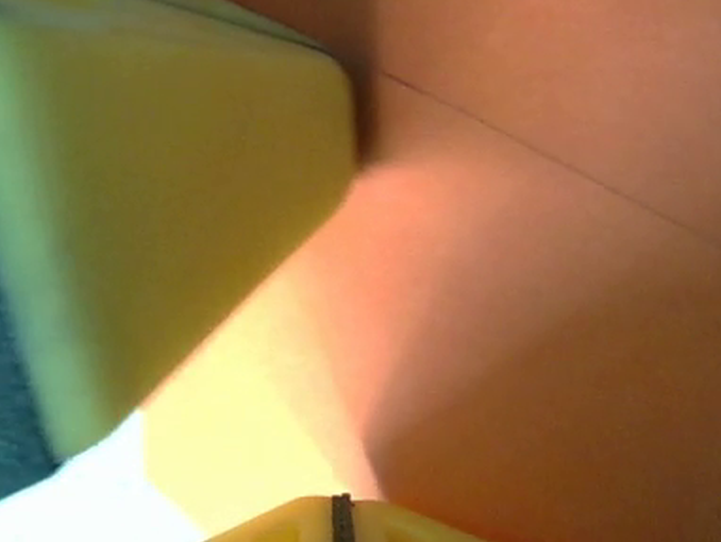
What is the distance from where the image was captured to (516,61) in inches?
2.52

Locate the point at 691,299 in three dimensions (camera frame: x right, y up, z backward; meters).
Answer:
(0.027, -0.002, -0.062)

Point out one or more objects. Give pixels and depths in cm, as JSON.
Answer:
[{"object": "orange paper", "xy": [635, 178], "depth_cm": 6.1}]

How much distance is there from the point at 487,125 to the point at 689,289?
0.88 inches

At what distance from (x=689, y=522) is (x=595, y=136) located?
3.7 cm

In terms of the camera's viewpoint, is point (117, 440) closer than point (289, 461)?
No

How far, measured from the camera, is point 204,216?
0.06 metres

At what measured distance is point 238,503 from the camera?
123 mm

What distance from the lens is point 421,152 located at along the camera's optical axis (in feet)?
0.24

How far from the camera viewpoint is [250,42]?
0.204 ft

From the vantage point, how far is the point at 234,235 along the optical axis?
63 mm

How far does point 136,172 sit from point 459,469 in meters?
0.05

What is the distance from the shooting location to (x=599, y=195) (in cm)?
6.4

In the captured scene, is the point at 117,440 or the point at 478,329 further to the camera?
the point at 117,440

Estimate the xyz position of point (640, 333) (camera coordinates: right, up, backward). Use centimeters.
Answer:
(2.5, -0.5, -6.6)

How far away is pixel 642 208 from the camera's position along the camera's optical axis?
6.2 centimetres

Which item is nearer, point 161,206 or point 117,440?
point 161,206

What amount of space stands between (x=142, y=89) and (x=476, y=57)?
31mm
